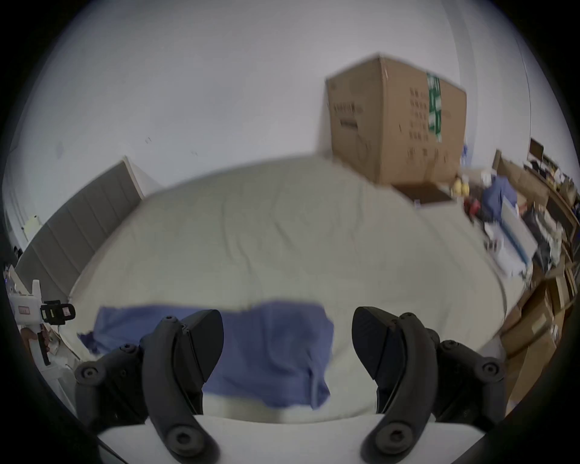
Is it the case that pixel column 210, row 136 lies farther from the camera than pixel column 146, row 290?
yep
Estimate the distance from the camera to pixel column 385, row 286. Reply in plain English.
Looking through the camera, pixel column 385, row 286 is about 293 mm away.
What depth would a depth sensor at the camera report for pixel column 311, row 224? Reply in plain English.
The camera's distance to pixel column 311, row 224 comes out to 467 mm.
